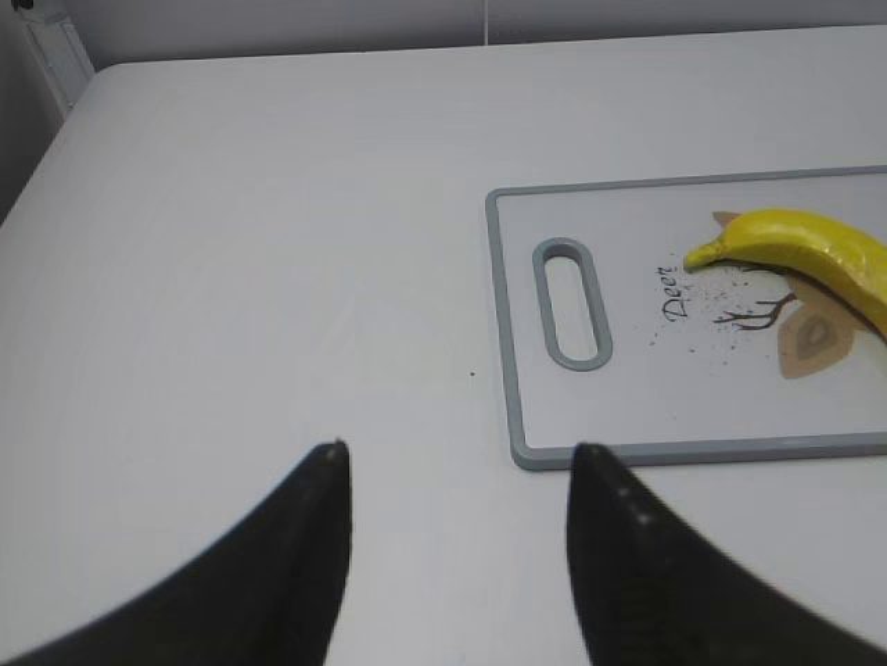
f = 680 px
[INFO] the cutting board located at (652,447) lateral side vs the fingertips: right
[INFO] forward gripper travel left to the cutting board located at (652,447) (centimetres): 22.1
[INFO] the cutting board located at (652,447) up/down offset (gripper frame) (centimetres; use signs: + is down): 12.5
